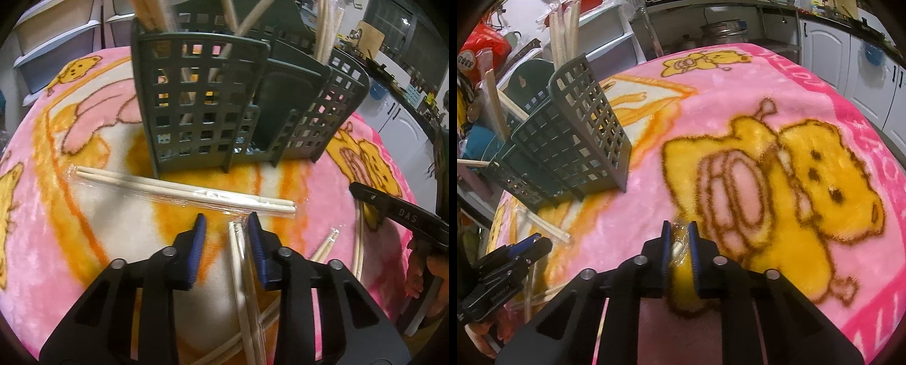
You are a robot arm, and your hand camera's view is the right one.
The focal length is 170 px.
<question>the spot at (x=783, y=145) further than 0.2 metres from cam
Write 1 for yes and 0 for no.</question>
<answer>0</answer>
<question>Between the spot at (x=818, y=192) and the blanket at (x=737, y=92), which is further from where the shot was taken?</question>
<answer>Probably the blanket at (x=737, y=92).</answer>
